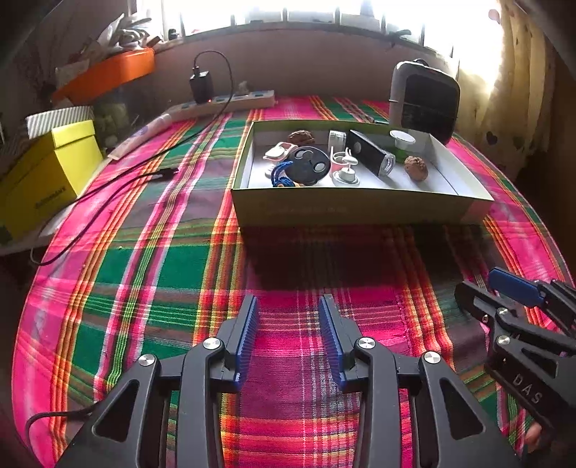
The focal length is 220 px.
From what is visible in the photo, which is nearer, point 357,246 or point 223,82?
point 357,246

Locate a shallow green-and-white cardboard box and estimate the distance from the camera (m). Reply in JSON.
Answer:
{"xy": [360, 211], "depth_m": 0.155}

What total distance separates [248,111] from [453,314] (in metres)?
0.449

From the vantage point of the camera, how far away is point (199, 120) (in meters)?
0.368

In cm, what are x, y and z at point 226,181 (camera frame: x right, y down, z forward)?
(-6.2, -6.4, 21.2)

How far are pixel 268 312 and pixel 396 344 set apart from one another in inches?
3.09

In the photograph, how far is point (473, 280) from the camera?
0.131m

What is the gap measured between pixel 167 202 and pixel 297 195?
0.136 meters

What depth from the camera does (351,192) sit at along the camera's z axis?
142 millimetres

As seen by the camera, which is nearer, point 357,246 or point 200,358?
point 200,358

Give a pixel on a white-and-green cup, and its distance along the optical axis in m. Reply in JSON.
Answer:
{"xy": [401, 140], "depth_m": 0.215}

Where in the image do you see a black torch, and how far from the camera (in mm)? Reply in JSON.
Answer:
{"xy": [371, 153], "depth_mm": 210}

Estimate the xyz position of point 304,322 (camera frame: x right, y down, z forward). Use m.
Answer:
(0.009, 0.044, 0.122)

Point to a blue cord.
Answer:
(283, 175)

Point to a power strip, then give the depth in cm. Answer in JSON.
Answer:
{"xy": [233, 104], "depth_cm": 37.8}

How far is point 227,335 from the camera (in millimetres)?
84

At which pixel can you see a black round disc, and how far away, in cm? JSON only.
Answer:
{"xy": [310, 166], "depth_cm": 19.2}

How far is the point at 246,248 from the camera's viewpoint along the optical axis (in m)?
0.156

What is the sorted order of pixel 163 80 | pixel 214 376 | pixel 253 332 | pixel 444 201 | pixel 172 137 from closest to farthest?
pixel 214 376 < pixel 253 332 < pixel 444 201 < pixel 172 137 < pixel 163 80

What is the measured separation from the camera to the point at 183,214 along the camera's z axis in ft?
0.602

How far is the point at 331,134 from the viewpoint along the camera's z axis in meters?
0.222

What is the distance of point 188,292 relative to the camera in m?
0.135

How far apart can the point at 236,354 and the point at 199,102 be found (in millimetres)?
498
